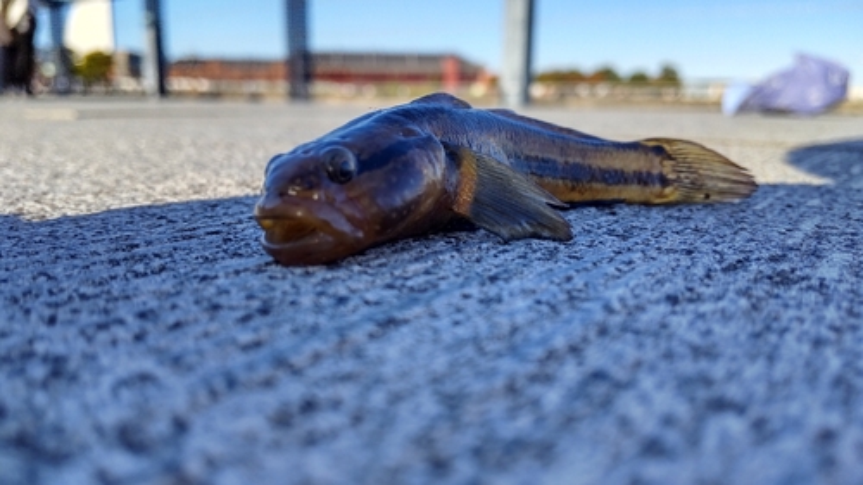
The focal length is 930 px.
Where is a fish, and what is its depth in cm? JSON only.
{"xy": [468, 180], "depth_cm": 24.2}
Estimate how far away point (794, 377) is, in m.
0.170
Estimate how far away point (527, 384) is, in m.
0.167
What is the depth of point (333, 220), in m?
0.209
